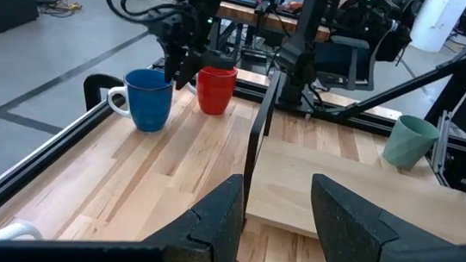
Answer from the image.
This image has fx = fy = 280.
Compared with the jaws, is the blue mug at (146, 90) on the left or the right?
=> left
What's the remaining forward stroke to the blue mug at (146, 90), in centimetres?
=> 39.4 centimetres
